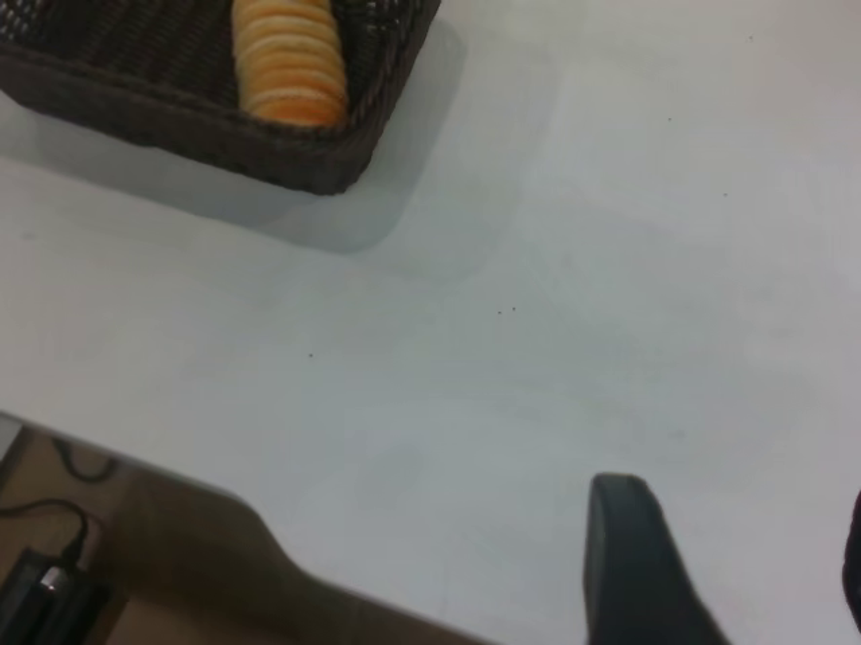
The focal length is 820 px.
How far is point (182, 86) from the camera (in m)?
0.534
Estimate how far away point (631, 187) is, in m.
0.511
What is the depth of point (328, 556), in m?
0.412
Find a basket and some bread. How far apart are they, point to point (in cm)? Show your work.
Basket: at (202, 148), depth ≈ 47.7 cm
Bread: at (287, 61), depth ≈ 46.9 cm
Difference across the image ≈ 7.0 cm
Depth difference = 47.7 - 46.9 = 0.8 cm
Total distance = sqrt(difference across the image^2 + depth difference^2) = sqrt(7.0^2 + 0.8^2) = 7.0 cm
